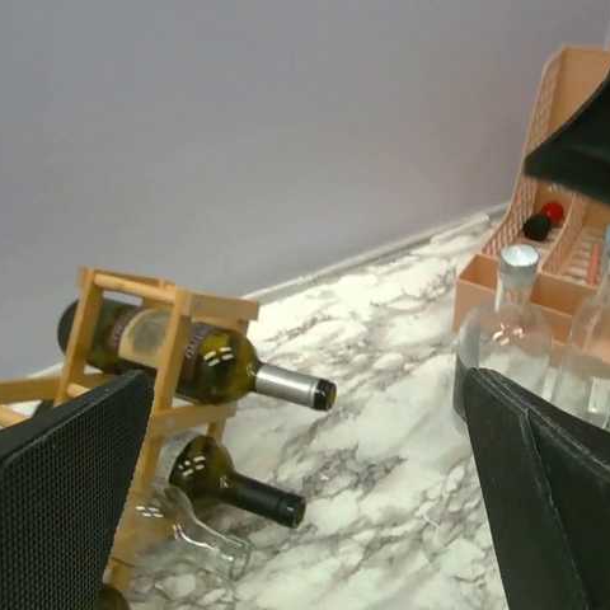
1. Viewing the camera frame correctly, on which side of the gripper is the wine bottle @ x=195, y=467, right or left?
left
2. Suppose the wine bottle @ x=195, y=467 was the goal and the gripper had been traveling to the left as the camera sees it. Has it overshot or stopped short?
stopped short
